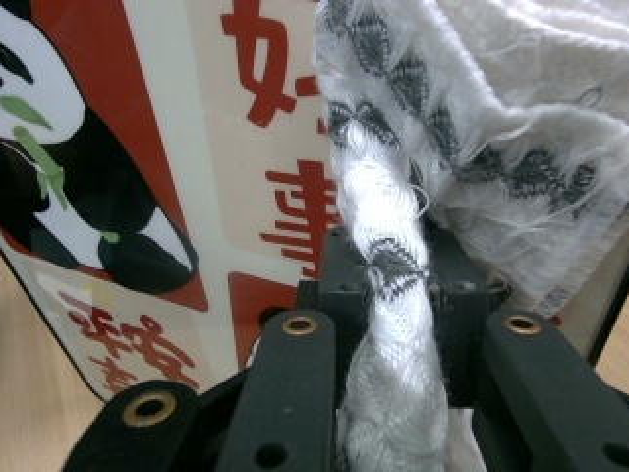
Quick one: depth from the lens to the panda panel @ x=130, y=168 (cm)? 17.1 centimeters.
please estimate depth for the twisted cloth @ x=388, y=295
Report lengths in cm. 7.5 centimeters.
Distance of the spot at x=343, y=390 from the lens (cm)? 7.8 centimeters.
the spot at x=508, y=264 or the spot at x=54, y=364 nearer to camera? The spot at x=508, y=264.
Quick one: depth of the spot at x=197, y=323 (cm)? 21.5 centimeters.
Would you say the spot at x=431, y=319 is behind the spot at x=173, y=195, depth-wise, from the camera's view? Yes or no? No.
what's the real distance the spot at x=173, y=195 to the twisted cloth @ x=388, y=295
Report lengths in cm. 11.9 centimeters.
